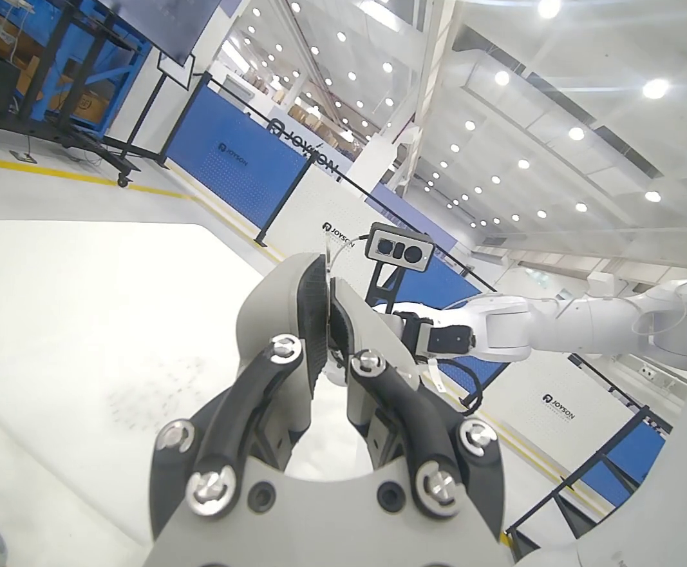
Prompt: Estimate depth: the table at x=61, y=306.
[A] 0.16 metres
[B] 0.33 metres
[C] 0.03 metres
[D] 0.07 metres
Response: [B] 0.33 metres

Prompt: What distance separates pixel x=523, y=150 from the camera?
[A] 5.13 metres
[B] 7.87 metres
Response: [A] 5.13 metres

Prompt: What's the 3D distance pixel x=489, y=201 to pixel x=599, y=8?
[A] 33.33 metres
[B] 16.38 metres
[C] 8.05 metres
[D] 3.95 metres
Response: [D] 3.95 metres

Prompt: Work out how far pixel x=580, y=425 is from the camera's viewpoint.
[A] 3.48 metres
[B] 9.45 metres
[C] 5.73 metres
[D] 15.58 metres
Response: [A] 3.48 metres

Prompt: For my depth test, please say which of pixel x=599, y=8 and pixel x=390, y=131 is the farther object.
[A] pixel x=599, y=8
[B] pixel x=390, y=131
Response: [B] pixel x=390, y=131

